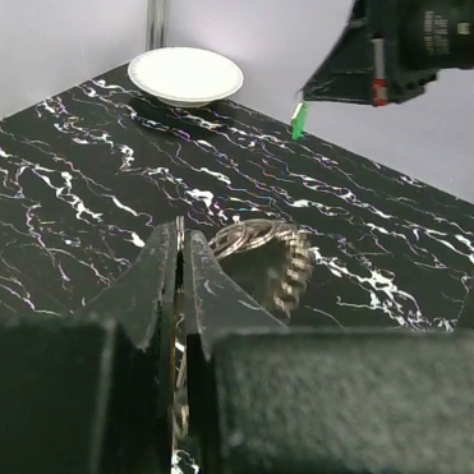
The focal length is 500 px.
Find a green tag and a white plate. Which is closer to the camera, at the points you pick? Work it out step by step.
Green tag: at (298, 120), depth ~ 48.9 cm
White plate: at (187, 77), depth ~ 94.0 cm
Compare the depths: 48.9 < 94.0
Answer: green tag
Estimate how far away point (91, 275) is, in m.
0.57
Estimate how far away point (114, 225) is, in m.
0.64
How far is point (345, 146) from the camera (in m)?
0.83
